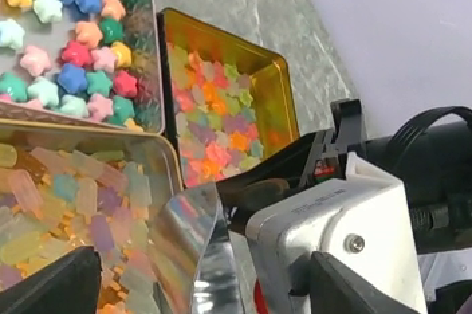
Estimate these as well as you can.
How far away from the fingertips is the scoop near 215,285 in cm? about 3 centimeters
